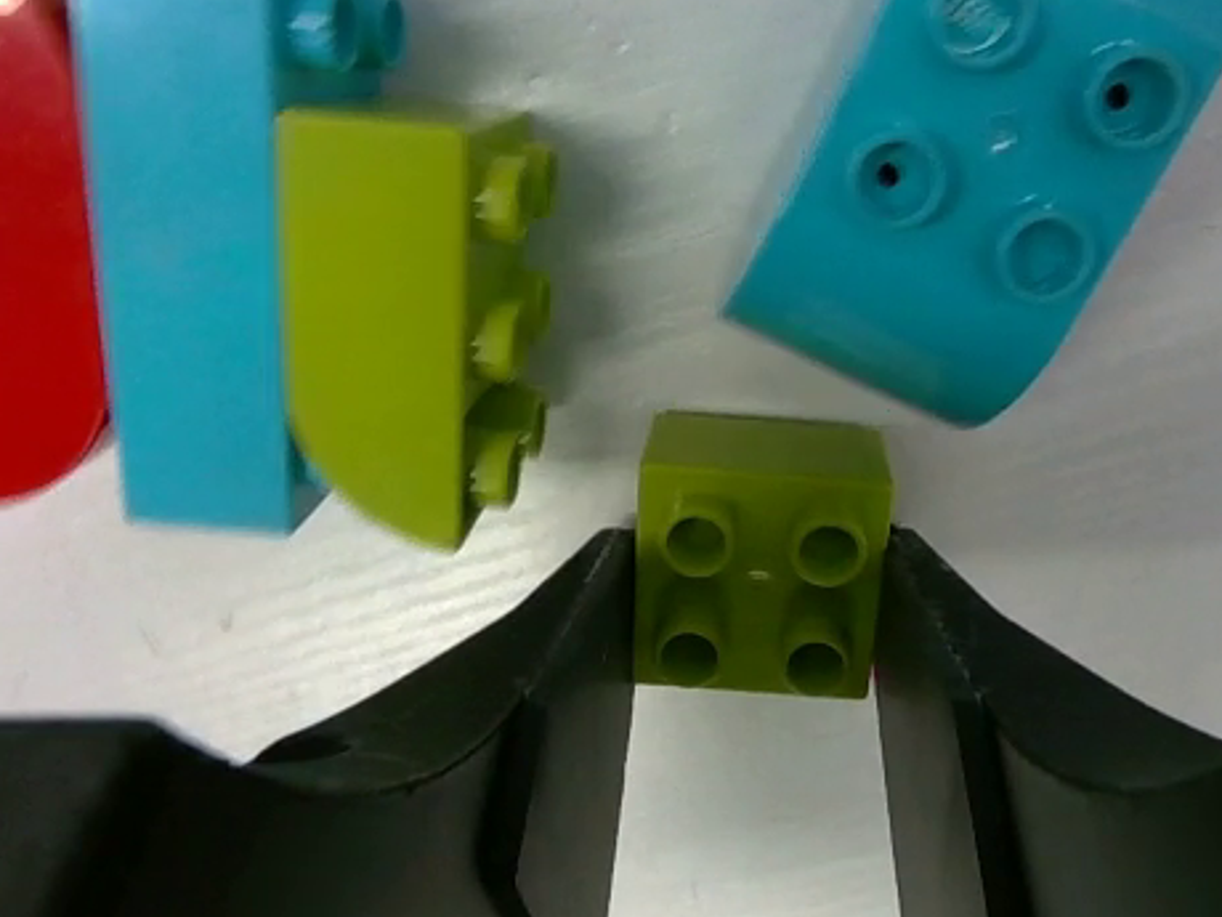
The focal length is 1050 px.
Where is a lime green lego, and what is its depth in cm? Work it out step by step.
Position in the image: (766, 514)
Edges: (750, 688), (771, 420)
Size in pixels = √((771 − 750)² + (688 − 420)²) = 269 px
Physical size ≈ 3.5 cm
Depth = focal length × physical size ÷ size in pixels = 1050 × 3.5 ÷ 269 = 13.7 cm
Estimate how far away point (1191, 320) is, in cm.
14.2
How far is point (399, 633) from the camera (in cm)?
15.6
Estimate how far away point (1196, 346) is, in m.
0.143
